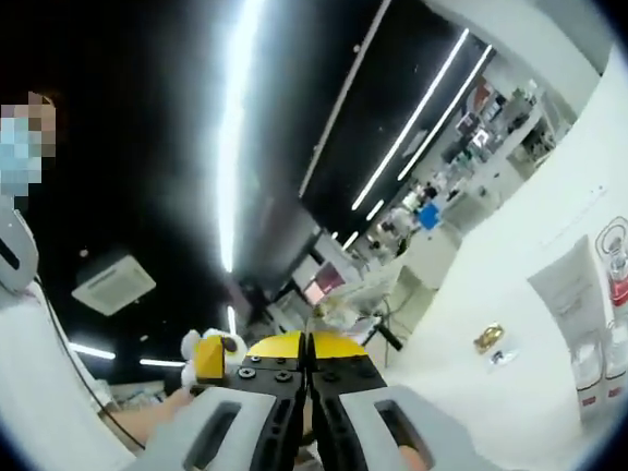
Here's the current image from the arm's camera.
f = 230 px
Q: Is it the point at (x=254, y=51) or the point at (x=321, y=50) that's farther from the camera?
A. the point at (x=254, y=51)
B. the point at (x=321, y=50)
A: B
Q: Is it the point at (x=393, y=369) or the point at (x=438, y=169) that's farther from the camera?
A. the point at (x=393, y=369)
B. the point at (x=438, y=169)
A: B
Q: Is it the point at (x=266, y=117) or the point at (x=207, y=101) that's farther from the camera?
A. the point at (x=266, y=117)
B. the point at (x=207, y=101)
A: A
